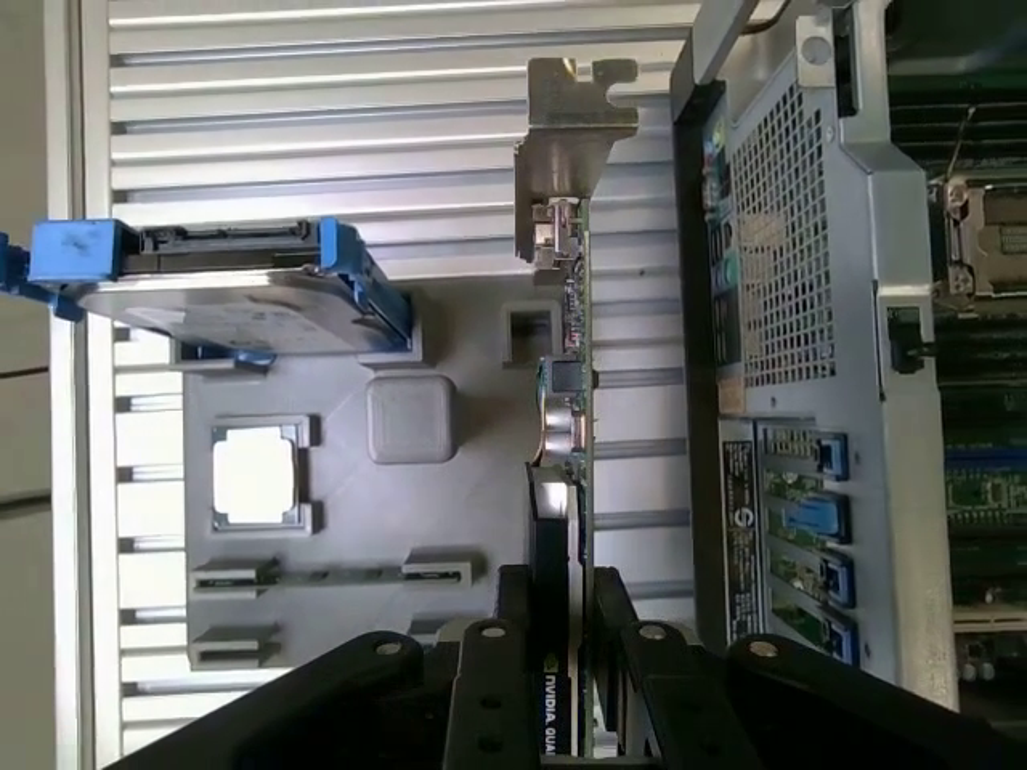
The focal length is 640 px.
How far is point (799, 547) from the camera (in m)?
0.265
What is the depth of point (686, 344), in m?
0.337
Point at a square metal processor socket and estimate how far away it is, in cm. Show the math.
Pixel: (259, 453)
Endpoints: (266, 416), (266, 534)
Apparent size = 534 - 416 = 118 px
Physical size ≈ 6.3 cm
Distance = focal length * physical size / apparent size = 640 * 6.3 / 118 = 34.2 cm
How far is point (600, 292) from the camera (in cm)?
35.9
